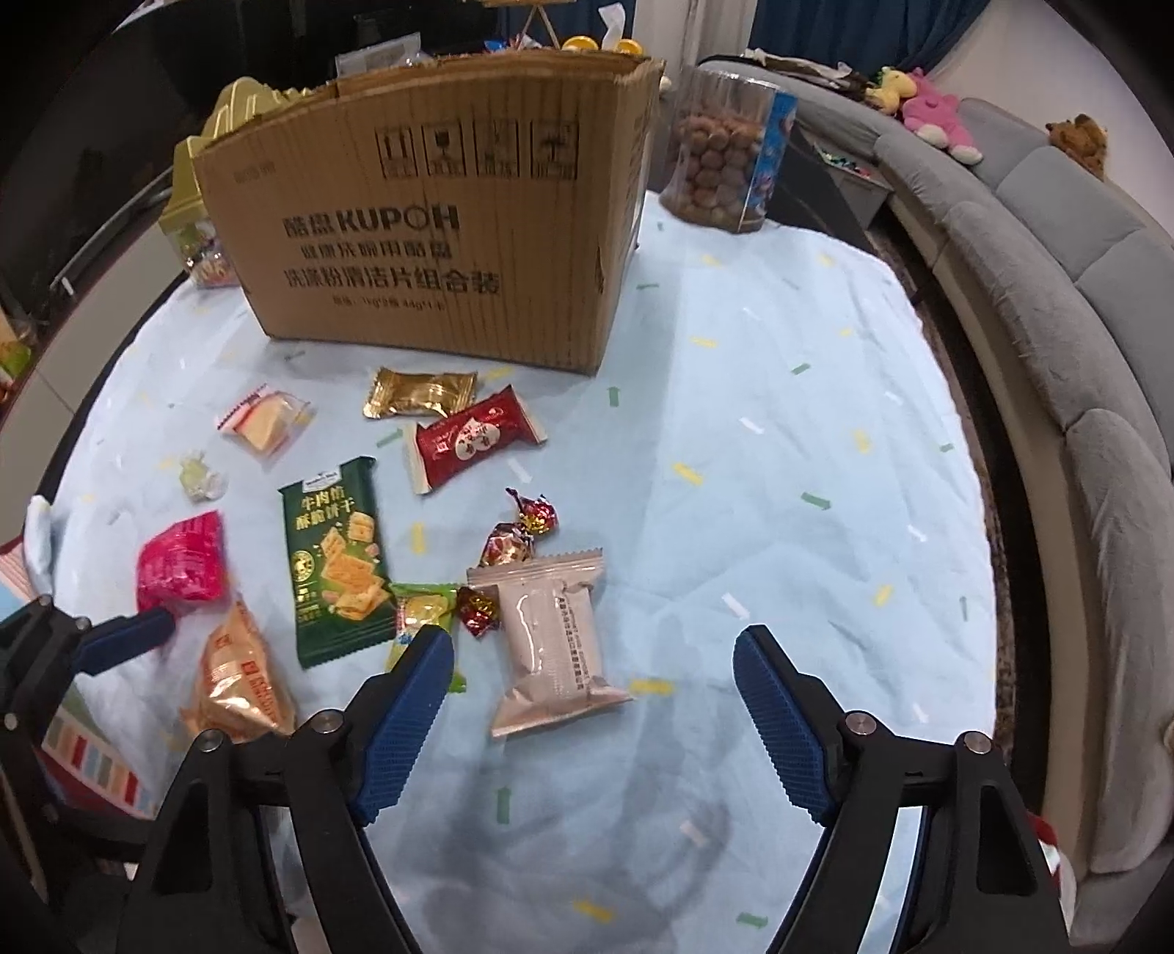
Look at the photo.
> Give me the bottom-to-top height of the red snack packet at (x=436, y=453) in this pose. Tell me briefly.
The red snack packet at (x=436, y=453) rises 0.018 metres from the table.
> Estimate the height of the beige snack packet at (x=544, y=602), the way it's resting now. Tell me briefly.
The beige snack packet at (x=544, y=602) stands 0.026 metres high.
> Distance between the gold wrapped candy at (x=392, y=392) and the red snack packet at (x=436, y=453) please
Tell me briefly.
The gold wrapped candy at (x=392, y=392) and the red snack packet at (x=436, y=453) are 0.057 metres apart.
